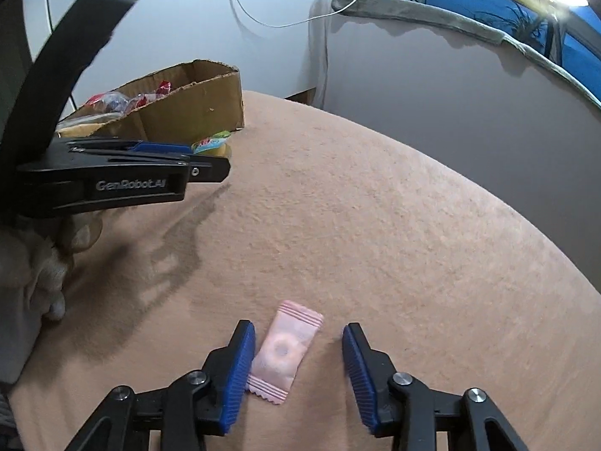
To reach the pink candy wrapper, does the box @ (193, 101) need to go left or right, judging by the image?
right
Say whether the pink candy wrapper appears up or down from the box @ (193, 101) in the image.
down
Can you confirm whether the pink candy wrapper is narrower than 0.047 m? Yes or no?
yes
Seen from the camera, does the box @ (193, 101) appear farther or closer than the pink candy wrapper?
farther
